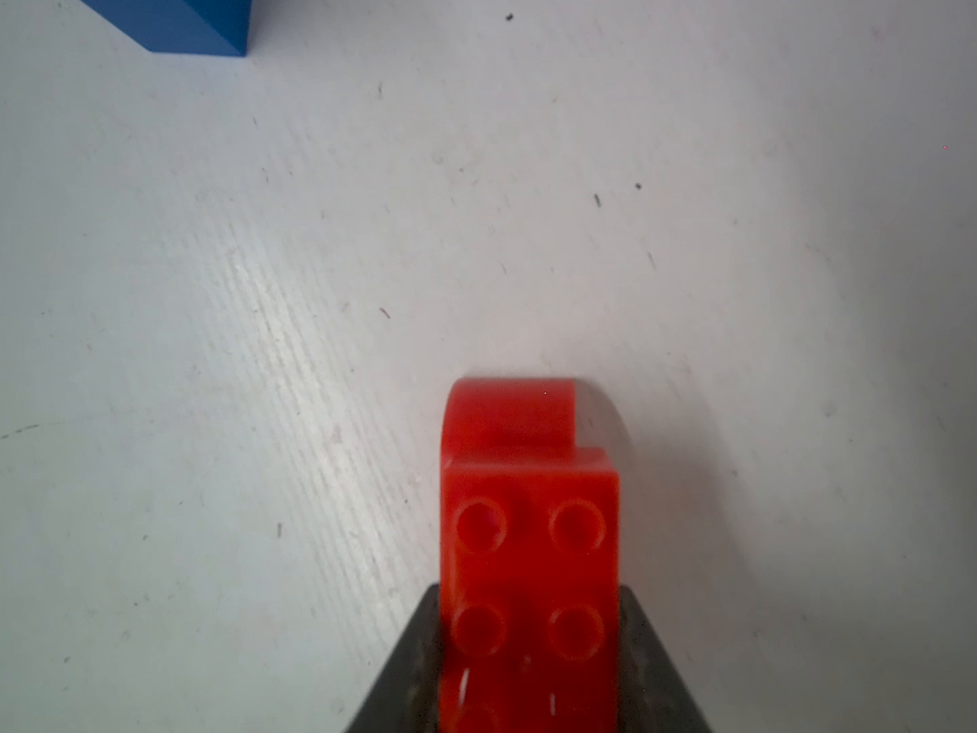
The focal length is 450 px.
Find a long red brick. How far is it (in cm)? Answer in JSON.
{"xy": [529, 533], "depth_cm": 7.8}
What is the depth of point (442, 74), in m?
0.128
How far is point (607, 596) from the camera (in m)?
0.077
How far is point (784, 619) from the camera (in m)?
0.118
